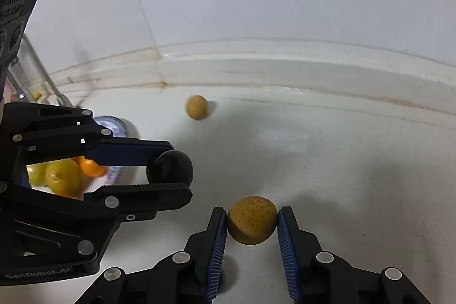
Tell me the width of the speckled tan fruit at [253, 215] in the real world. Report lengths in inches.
Approximately 1 in.
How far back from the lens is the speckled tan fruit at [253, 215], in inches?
Approximately 4 in.
